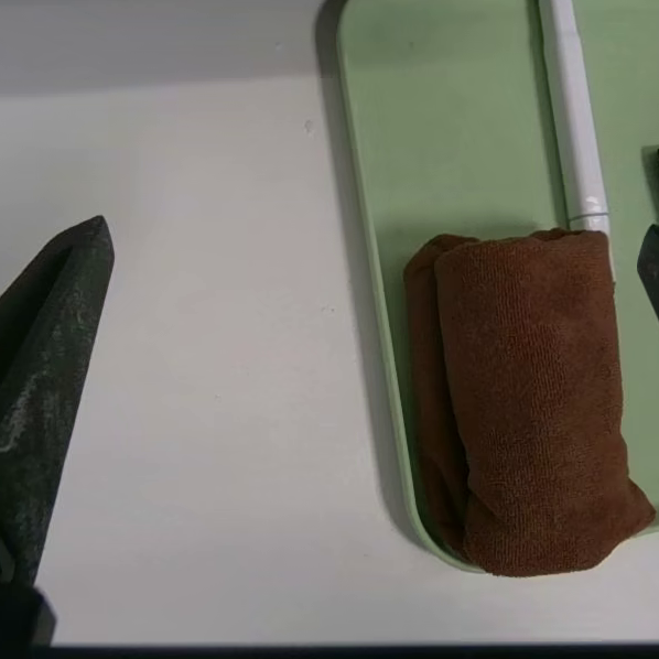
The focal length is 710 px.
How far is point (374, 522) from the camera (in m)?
0.298
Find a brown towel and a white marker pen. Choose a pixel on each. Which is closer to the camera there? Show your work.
Brown towel: at (537, 503), depth: about 25.5 cm
White marker pen: at (586, 200), depth: about 32.7 cm
Comparison: 25.5 < 32.7
Closer to the camera: brown towel
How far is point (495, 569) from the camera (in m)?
0.268
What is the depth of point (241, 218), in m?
0.305
